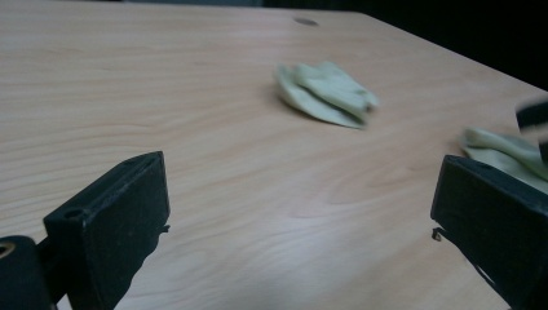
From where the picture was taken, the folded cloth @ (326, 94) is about 0.280 m away.
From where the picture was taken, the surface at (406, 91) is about 0.359 m away.
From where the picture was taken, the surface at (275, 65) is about 0.353 m away.
